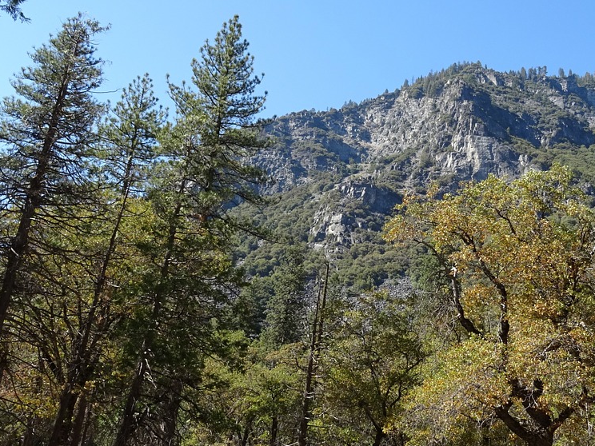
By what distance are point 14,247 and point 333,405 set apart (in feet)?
63.1

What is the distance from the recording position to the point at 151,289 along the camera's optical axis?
15931 mm

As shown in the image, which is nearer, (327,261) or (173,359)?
(173,359)

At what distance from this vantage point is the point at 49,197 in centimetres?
1542

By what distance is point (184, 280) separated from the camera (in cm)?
1596

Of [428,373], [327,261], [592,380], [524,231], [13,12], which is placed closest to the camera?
[13,12]

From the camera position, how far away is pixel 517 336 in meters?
13.7

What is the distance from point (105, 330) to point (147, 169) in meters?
5.11

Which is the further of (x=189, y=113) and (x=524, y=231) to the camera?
(x=189, y=113)

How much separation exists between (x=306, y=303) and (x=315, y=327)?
3061cm

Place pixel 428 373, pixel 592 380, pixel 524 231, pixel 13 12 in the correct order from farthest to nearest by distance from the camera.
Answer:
pixel 428 373 → pixel 524 231 → pixel 592 380 → pixel 13 12

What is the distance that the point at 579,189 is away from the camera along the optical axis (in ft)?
51.0

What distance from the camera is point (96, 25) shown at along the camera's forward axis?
16925 mm

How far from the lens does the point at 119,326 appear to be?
16.2m

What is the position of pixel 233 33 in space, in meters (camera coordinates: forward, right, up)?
(20.12, -2.24, 6.93)

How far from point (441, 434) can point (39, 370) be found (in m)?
11.1

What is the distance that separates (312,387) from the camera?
88.2ft

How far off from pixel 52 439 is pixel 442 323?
11950mm

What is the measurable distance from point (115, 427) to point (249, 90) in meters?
12.5

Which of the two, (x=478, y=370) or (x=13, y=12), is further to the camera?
(x=478, y=370)

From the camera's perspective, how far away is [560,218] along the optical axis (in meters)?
15.5

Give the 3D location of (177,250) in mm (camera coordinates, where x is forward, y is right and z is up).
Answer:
(16718, -3507, -829)

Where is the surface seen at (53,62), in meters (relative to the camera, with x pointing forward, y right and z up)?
(15.86, -6.64, 4.43)
